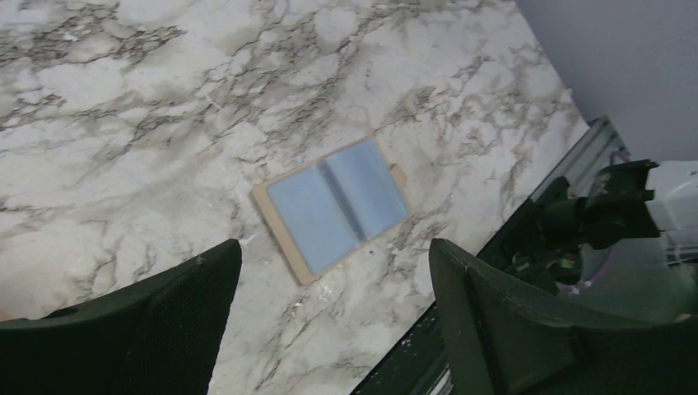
<question>Is the surface at <303, 151> further away from the camera than the surface at <144, 96>? (yes/no)</question>
<answer>yes</answer>
<question>What's the distance from my viewpoint to the surface at <124, 129>? Tell me briefly.</question>
<answer>Estimated at 298 mm.</answer>
<question>between the surface at <494, 79> and the surface at <34, 152> which is further from camera
Answer in a sentence.</question>
<answer>The surface at <494, 79> is the more distant one.</answer>
<question>What's the distance from my viewpoint to the surface at <387, 248>? Tell me briefly.</question>
<answer>Estimated at 393 mm.</answer>
<question>How much distance separates the camera from the surface at <91, 235>? Answer in a sentence.</question>
<answer>The camera is 272 mm from the surface at <91, 235>.</answer>
